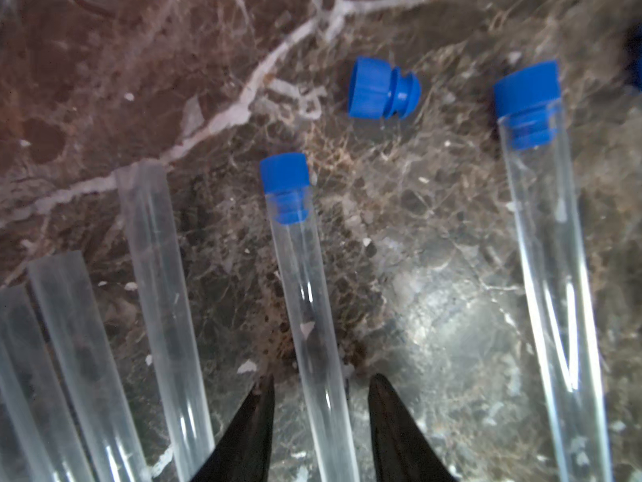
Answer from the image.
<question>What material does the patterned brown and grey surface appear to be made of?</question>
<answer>Polished marble or similar stone</answer>
<question>how far forward must the claw go to be level with the test tube at (310, 317)
Reply in plain English.</question>
<answer>In the gripper's forward direction, the gap from the tips to the test tube at (310, 317) measures 0.6 inches.</answer>
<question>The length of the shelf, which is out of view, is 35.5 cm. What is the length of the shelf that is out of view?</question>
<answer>The length of the shelf is 35.5 cm.</answer>
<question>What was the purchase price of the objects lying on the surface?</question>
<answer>Cannot be determined from the photo</answer>
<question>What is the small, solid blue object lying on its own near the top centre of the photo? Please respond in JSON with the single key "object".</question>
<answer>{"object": "stopper"}</answer>
<question>How should the TCP move vertically in its camera image, up or down, to point straight at the test tube at (310, 317)? Reply in plain English.</question>
<answer>To be aimed dead at the test tube at (310, 317), I should move in my camera view up.</answer>
